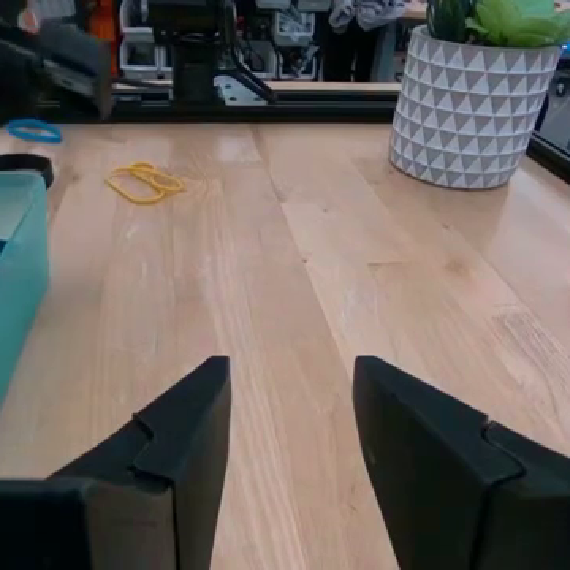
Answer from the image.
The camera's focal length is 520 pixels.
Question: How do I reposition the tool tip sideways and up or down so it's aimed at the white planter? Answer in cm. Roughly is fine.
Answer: right 19 centimetres and up 6 centimetres

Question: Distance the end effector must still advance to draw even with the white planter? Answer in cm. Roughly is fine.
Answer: 37 centimetres

